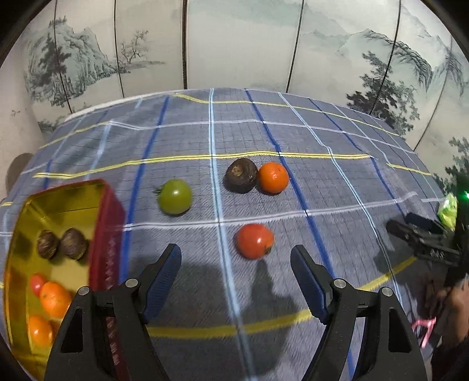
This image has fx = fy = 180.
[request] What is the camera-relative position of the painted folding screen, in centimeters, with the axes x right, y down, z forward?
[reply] 0.0, -65.9, 56.4
